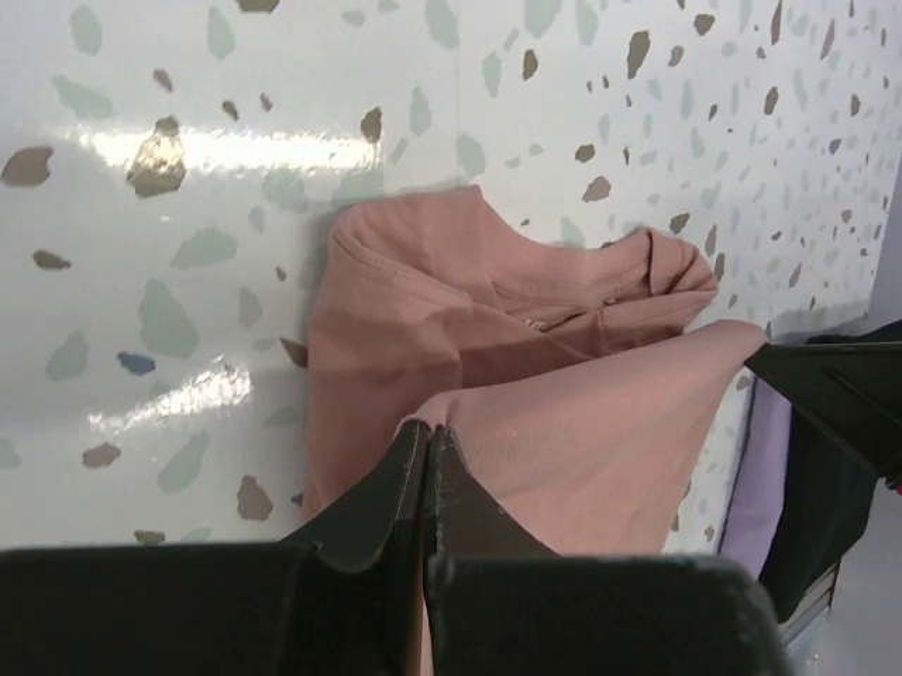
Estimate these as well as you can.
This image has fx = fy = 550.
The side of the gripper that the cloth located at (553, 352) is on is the right.
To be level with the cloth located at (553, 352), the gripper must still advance 8.8 cm.
